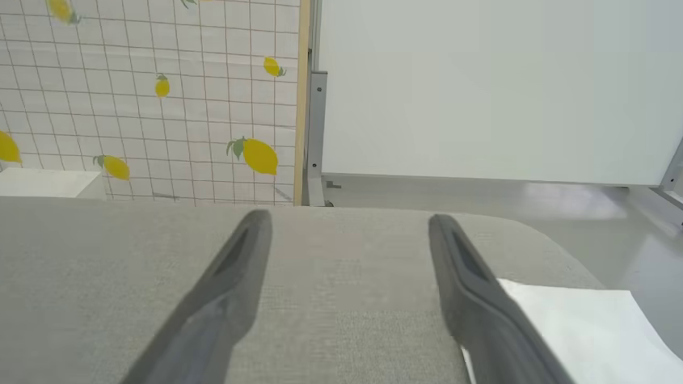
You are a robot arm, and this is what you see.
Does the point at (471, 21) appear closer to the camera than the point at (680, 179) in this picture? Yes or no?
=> Yes.
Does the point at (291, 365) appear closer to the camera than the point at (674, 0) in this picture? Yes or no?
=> Yes.
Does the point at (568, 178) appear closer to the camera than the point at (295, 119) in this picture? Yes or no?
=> No.
